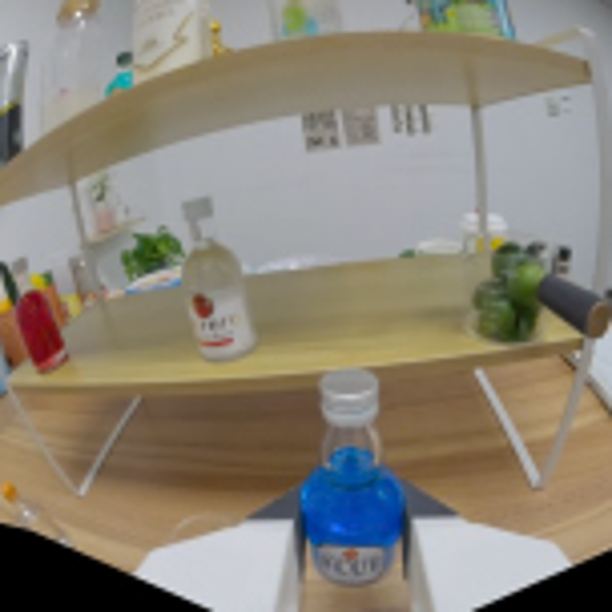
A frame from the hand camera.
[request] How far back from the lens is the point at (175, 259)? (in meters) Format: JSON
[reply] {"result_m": 1.454}
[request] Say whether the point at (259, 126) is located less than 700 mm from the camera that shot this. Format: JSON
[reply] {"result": false}
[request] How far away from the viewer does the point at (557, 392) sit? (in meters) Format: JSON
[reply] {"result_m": 0.334}
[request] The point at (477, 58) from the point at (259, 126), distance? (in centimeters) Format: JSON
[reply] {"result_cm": 192.2}
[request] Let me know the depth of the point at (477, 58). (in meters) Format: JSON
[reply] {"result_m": 0.125}
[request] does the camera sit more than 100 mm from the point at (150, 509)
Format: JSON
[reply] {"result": true}
